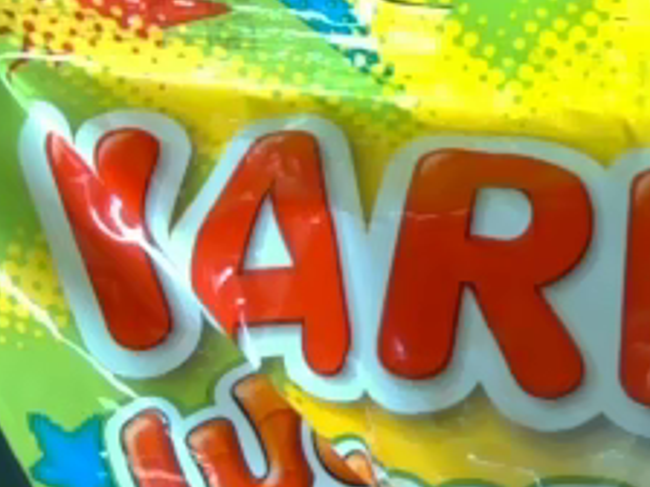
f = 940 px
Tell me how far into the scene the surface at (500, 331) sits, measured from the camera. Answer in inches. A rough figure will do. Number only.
3
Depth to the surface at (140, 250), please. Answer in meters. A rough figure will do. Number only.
0.09
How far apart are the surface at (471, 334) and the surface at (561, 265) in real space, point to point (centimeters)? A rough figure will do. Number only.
1
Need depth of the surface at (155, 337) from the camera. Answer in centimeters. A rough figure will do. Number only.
9
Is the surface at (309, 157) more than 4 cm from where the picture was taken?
yes
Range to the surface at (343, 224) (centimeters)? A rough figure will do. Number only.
8
